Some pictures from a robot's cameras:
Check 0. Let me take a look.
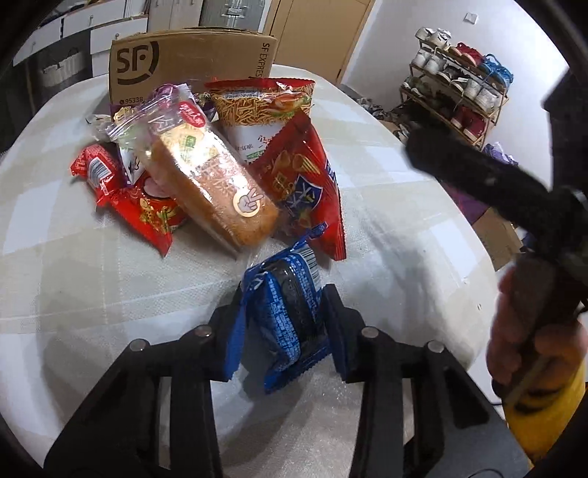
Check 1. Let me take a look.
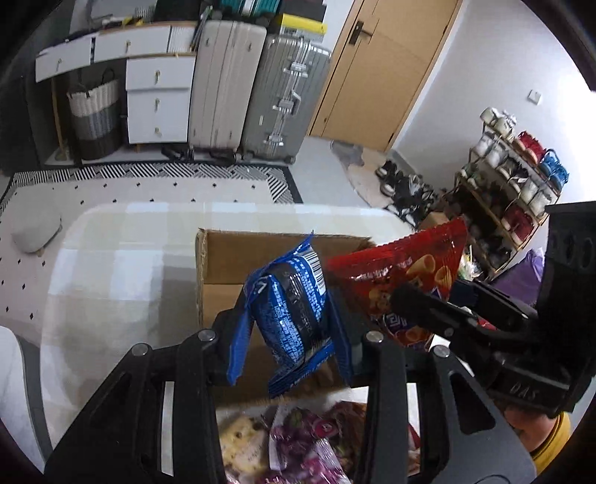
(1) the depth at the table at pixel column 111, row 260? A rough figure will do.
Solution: 33 cm
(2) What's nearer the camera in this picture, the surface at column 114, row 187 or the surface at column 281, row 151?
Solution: the surface at column 114, row 187
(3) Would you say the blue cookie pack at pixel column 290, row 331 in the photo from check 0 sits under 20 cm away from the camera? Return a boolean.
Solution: true
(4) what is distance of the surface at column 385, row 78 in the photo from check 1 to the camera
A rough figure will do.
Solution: 167 cm
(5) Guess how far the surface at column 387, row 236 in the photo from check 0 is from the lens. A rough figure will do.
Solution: 22 cm
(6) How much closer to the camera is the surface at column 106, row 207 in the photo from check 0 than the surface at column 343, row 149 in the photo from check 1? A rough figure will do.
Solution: 197 cm
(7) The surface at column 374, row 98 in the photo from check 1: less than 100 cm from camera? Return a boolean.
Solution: false
